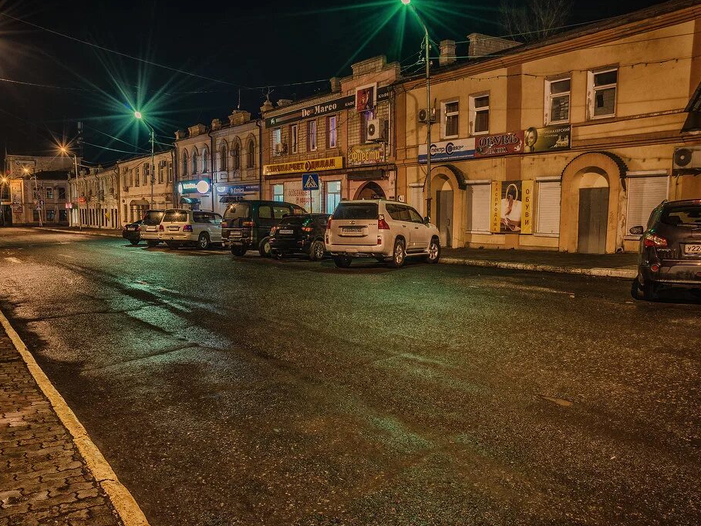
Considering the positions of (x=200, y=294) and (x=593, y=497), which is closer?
(x=593, y=497)

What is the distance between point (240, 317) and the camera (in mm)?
8201

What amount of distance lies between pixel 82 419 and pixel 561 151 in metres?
20.3

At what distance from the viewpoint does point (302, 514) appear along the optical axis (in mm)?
2849

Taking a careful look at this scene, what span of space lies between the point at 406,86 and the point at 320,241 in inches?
489

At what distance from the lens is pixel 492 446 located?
3733mm

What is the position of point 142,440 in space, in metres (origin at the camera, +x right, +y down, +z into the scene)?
(-1.53, 1.31, 3.82)

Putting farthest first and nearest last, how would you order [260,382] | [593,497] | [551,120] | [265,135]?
[265,135], [551,120], [260,382], [593,497]

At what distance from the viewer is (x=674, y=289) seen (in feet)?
36.6

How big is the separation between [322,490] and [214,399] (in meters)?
1.87

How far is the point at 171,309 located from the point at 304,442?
19.6 feet

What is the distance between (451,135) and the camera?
25.3m

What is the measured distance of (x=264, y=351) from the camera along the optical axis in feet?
20.4

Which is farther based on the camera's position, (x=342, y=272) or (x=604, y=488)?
(x=342, y=272)

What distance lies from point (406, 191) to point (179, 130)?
30517 millimetres

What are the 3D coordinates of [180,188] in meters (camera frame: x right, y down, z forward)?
(-15.67, -6.85, 48.74)

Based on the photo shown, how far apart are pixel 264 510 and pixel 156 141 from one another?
5250 centimetres

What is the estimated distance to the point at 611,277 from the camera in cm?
1411

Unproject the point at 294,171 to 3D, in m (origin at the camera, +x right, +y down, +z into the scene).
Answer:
(-3.66, -5.94, 34.92)

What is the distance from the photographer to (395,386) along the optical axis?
5.00 meters

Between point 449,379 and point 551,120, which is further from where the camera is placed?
point 551,120

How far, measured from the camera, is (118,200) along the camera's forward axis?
214 ft

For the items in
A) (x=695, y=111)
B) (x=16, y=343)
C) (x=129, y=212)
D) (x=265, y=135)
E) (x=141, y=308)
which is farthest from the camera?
(x=129, y=212)
